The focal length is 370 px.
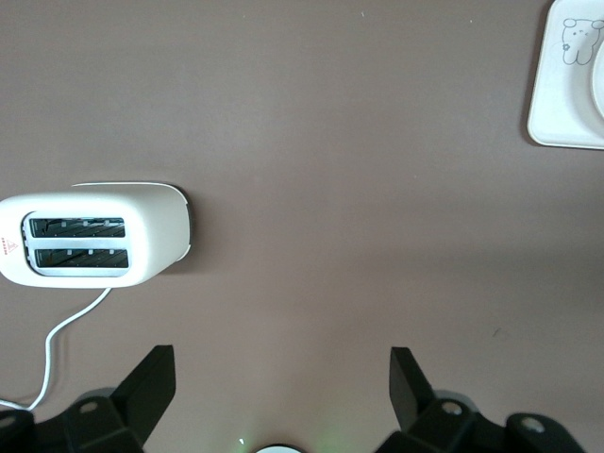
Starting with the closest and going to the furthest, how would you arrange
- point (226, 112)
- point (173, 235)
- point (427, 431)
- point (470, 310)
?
point (427, 431)
point (173, 235)
point (226, 112)
point (470, 310)

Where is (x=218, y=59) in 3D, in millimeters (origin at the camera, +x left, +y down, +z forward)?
(137, -270, 575)

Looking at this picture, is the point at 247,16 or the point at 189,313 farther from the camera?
the point at 189,313

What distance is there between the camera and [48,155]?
61.6cm

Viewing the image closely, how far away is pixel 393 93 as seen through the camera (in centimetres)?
57.4

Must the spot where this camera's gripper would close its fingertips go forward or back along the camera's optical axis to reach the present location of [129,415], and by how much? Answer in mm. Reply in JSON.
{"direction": "back", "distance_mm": 49}

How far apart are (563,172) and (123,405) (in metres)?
0.687

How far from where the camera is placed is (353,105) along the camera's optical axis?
0.580 metres

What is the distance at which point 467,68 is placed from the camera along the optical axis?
1.845 feet

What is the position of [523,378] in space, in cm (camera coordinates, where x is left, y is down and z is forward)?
(-39.6, 26.9, 65.8)

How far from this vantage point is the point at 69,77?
0.590m

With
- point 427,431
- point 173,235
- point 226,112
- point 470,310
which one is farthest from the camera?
point 470,310

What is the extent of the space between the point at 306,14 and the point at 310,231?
0.340m

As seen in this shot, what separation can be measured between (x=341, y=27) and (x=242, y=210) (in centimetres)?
32.8

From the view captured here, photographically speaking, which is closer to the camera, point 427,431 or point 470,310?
point 427,431

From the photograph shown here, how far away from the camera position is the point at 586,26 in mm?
542

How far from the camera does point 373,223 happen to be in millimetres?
615

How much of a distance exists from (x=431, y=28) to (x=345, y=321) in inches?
19.47

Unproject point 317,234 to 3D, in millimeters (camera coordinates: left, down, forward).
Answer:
(-21, 7, 623)

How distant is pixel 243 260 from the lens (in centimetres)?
63.7

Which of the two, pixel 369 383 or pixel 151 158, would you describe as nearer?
pixel 151 158

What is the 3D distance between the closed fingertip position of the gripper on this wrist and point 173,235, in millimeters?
426

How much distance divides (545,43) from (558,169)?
0.632 feet

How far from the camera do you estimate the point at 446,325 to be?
64.4 centimetres

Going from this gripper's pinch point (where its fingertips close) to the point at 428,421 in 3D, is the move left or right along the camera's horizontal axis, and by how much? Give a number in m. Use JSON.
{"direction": "right", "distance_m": 0.045}

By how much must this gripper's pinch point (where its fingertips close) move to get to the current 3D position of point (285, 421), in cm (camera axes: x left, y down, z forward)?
(2.7, 30.3, 53.1)

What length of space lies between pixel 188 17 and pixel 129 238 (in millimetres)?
358
